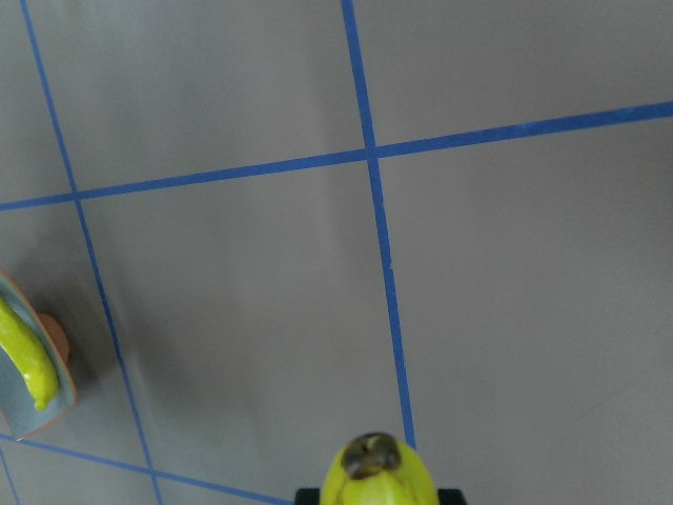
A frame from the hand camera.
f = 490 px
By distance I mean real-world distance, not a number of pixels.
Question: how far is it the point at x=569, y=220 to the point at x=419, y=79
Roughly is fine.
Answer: My estimate is 16 centimetres.

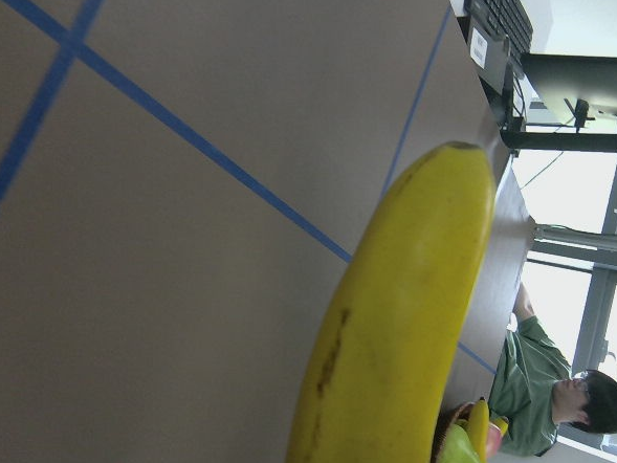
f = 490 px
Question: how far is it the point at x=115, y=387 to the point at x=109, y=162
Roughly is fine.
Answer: My estimate is 16 centimetres.

